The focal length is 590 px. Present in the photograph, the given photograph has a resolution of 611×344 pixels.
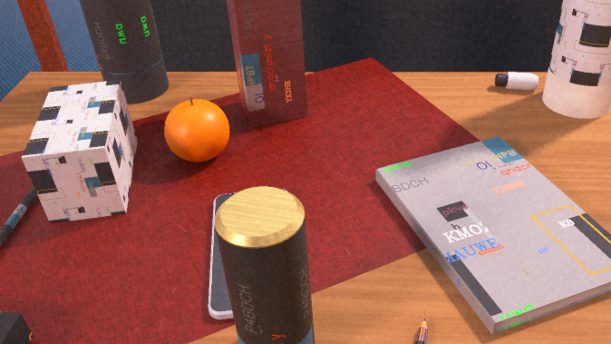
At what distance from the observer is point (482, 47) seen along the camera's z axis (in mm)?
1067

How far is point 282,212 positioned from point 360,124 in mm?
337

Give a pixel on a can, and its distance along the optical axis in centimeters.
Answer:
(267, 280), 34.4 centimeters

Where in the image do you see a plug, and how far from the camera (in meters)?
(517, 81), 0.693 meters

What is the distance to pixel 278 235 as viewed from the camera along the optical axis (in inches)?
13.03

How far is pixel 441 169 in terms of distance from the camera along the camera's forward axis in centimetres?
56.7

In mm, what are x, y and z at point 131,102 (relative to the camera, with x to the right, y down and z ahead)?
(-210, -84, 729)

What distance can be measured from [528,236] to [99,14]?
50.2 cm

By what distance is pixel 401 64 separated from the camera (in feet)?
3.623

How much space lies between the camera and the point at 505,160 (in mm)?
572

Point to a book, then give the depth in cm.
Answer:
[506, 233], 49.0 cm

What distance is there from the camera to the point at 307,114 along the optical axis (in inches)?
26.82

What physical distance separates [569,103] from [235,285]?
46.2 centimetres

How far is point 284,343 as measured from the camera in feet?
1.252

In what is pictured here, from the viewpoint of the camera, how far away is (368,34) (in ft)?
3.531

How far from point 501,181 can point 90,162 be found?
37.1 cm

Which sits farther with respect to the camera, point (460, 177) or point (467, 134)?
point (467, 134)

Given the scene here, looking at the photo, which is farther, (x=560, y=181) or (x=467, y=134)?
(x=467, y=134)

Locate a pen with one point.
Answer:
(4,233)

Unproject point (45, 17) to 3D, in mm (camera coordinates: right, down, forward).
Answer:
(-969, -574, 2262)
